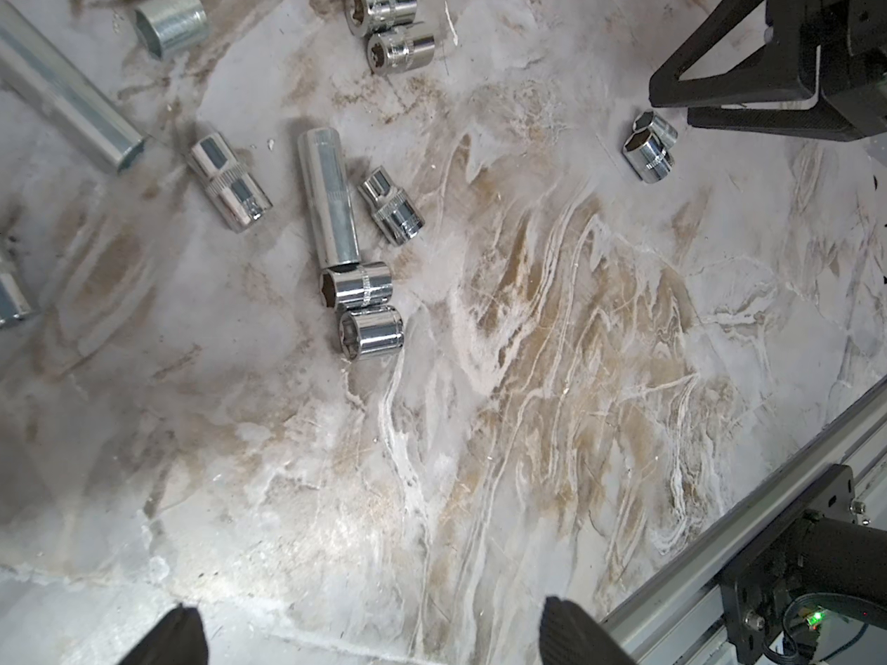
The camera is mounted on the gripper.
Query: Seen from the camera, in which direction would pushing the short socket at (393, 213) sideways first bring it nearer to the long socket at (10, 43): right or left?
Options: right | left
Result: left
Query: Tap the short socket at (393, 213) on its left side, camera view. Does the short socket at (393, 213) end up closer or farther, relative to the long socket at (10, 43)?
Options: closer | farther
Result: farther
